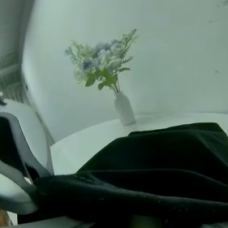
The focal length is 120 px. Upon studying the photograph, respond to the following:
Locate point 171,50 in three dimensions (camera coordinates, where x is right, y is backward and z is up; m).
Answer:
(0.176, -0.369, 0.218)

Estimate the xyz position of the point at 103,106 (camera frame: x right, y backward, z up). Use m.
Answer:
(-0.062, -0.741, 0.043)

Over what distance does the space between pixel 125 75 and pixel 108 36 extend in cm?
20.3

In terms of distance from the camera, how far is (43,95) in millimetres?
1560

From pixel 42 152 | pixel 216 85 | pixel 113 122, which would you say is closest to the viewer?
pixel 42 152

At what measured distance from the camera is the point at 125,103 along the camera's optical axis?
1.569ft

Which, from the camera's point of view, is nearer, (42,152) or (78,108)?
(42,152)

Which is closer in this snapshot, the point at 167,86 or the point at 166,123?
the point at 166,123

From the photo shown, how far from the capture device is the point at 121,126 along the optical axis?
50.6cm

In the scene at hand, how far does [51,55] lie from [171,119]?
1.177 m

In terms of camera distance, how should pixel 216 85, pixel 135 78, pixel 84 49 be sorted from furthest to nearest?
pixel 135 78 → pixel 84 49 → pixel 216 85

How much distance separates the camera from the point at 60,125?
4.327 feet

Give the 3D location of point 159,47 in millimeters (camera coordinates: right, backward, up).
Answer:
(144, -397, 237)

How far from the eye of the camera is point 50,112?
145.5cm

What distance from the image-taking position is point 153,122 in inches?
16.08

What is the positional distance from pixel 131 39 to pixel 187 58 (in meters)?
0.183

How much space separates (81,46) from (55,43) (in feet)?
2.488

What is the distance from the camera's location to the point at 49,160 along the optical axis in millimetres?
78

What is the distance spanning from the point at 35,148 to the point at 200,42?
437 mm

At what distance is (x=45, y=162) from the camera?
0.075 meters

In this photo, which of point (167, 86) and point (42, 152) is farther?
point (167, 86)

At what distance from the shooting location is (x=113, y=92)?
0.641 m

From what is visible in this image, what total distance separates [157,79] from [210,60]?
19.4 cm
